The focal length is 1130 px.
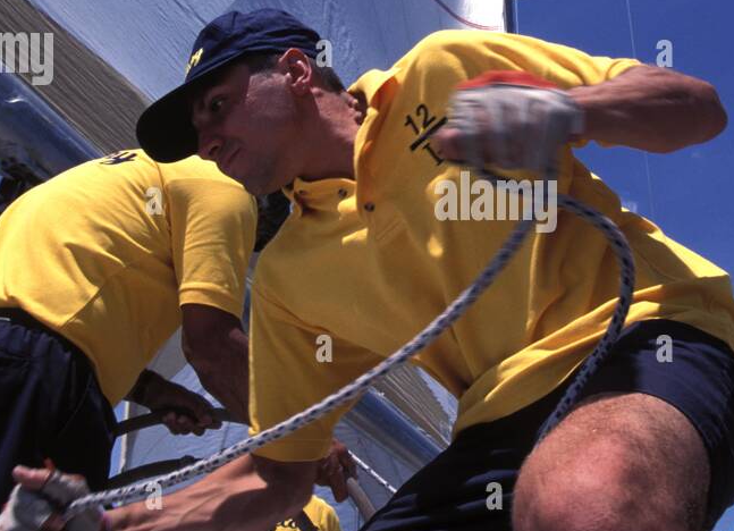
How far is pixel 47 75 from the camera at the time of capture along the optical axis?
11.0 ft

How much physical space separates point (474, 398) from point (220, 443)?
3891mm

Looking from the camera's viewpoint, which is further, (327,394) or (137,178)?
(137,178)

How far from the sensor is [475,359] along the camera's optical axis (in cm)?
154

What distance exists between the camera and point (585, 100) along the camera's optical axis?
127cm

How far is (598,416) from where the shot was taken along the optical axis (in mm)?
1171

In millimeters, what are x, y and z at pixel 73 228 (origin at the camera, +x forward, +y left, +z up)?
(2211, 548, 70)

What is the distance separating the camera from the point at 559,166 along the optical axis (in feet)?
4.33

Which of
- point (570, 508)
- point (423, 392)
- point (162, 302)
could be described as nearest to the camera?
point (570, 508)

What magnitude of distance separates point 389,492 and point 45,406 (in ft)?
6.20

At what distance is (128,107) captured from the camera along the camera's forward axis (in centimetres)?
388

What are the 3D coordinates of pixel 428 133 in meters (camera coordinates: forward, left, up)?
(1.52, -0.08, 0.18)

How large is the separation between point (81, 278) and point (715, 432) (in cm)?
133

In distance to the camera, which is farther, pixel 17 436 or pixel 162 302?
pixel 162 302

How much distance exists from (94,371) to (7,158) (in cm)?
93

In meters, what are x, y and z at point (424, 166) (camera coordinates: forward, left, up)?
(1.53, -0.08, 0.13)

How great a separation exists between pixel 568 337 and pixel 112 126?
2628mm

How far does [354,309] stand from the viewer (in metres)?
1.63

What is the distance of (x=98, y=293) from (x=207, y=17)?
255 cm

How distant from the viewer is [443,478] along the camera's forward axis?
5.02 ft

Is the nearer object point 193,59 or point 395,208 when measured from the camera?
point 395,208

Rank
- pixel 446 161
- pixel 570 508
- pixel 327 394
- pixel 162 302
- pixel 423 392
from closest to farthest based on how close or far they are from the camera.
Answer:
pixel 570 508 → pixel 446 161 → pixel 327 394 → pixel 162 302 → pixel 423 392

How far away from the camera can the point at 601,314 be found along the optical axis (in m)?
1.39
